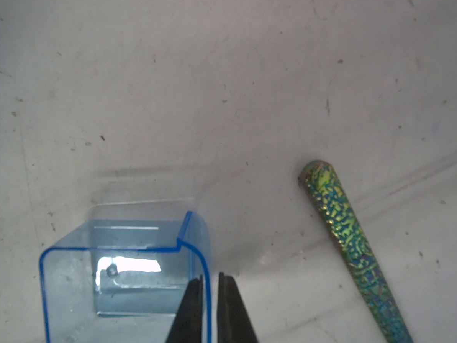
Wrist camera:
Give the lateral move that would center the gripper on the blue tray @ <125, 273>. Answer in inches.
left 1.5
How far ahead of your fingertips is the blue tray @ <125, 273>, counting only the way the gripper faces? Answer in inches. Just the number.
0.6
